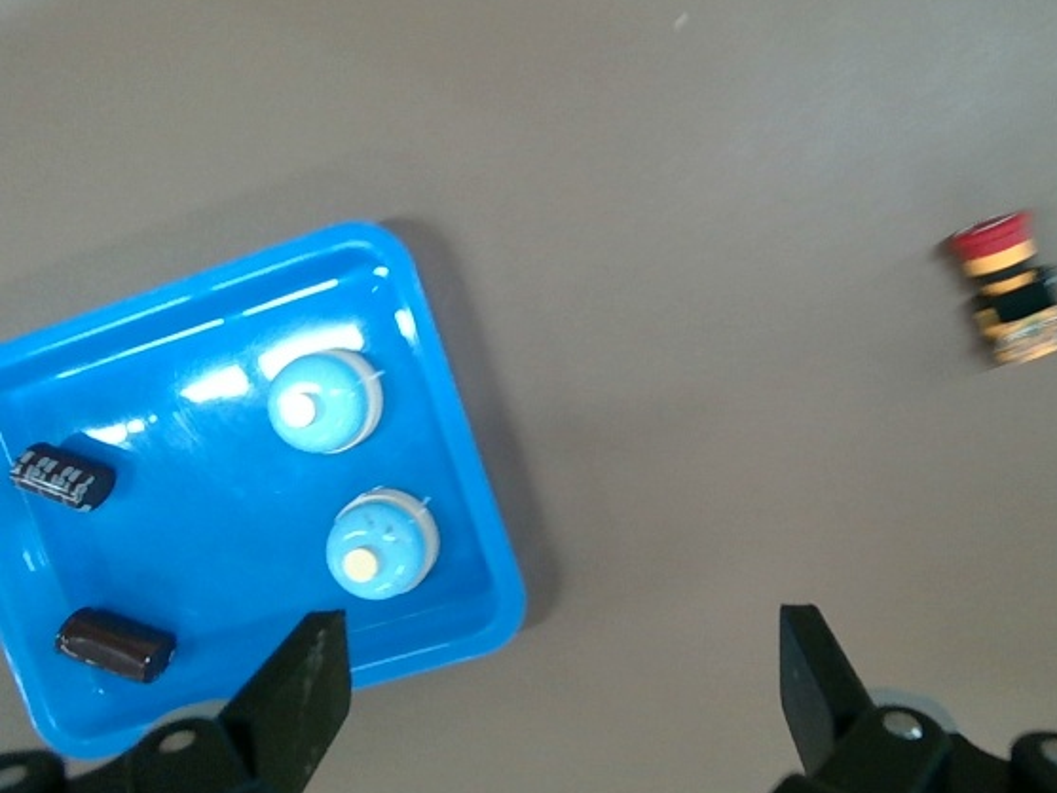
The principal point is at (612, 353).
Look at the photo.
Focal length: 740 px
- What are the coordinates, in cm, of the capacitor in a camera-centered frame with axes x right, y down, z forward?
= (-30.9, 18.2, 45.2)
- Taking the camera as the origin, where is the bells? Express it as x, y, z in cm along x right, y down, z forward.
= (-16.4, 2.9, 41.7)
